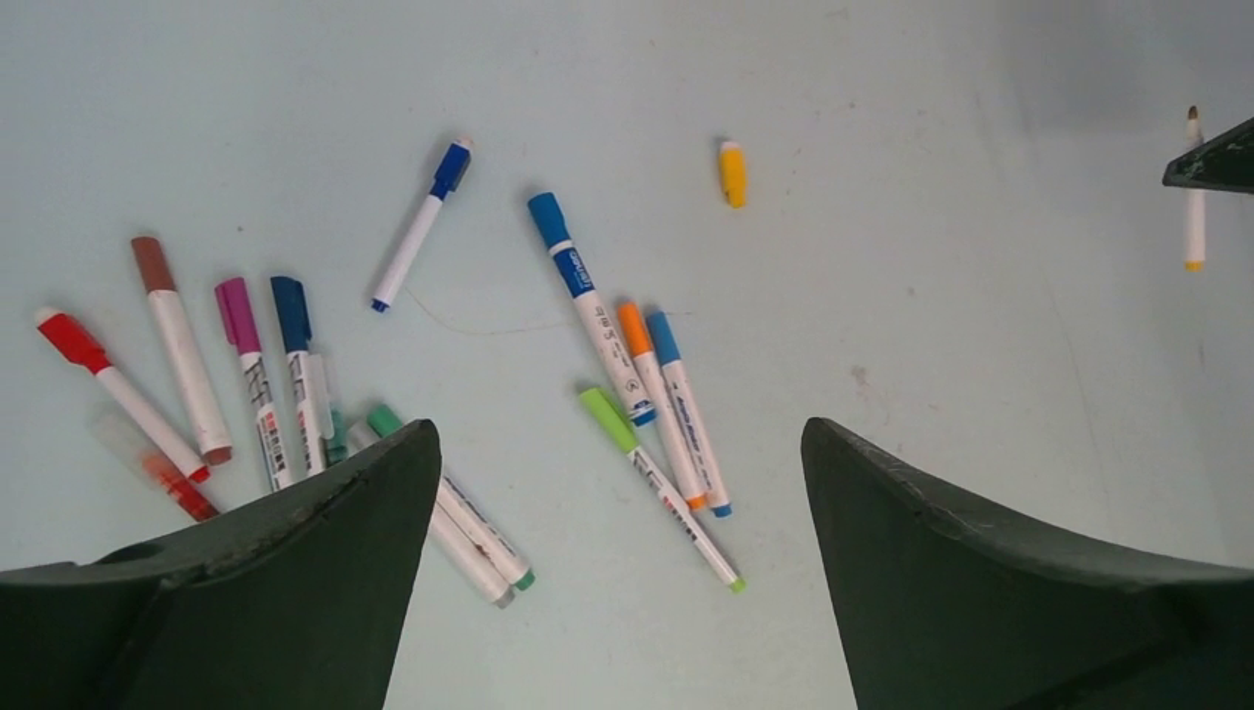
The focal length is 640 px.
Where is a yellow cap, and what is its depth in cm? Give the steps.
Position in the image: (734, 173)
Edge pixels: (729, 140), (737, 208)
Apparent span = √((737 − 729)² + (208 − 140)²) = 68 px
Physical span ≈ 4.2 cm
Depth = focal length × physical span ÷ apparent span = 640 × 4.2 ÷ 68 = 39.5 cm
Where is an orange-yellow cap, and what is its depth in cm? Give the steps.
Position in the image: (629, 314)
Edge pixels: (624, 304), (642, 353)
Apparent span = √((642 − 624)² + (353 − 304)²) = 52 px
Physical span ≈ 3.0 cm
Depth = focal length × physical span ÷ apparent span = 640 × 3.0 ÷ 52 = 36.9 cm
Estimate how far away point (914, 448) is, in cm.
40.1
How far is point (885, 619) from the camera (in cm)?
10.2
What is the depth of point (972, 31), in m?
0.469
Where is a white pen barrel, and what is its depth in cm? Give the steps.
Position in the image: (201, 407)
Edge pixels: (162, 290), (219, 457)
Apparent span = √((219 − 162)² + (457 − 290)²) = 176 px
Physical span ≈ 9.0 cm
Depth = focal length × physical span ÷ apparent span = 640 × 9.0 ÷ 176 = 32.7 cm
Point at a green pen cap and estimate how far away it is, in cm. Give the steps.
Position in the image: (598, 406)
Edge pixels: (587, 389), (633, 447)
Apparent span = √((633 − 587)² + (447 − 389)²) = 74 px
Physical span ≈ 4.1 cm
Depth = focal length × physical span ÷ apparent span = 640 × 4.1 ÷ 74 = 35.5 cm
